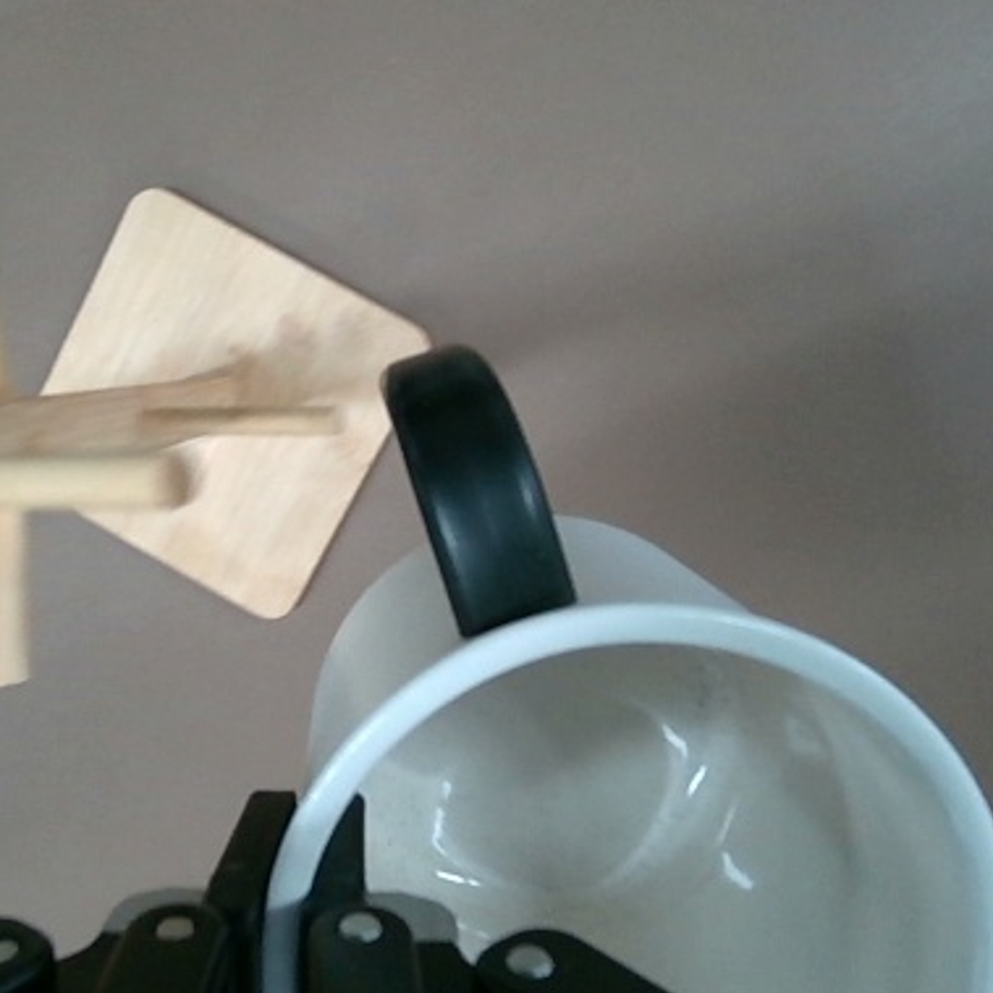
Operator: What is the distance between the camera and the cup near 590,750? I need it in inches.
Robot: approx. 8.2 inches
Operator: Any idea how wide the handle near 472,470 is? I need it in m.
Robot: approx. 0.016 meters
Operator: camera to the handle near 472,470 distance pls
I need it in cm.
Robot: approx. 13.3 centimeters
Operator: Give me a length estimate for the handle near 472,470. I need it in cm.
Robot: approx. 3.8 centimeters
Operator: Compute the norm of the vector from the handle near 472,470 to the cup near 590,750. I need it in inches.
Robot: approx. 3.9 inches
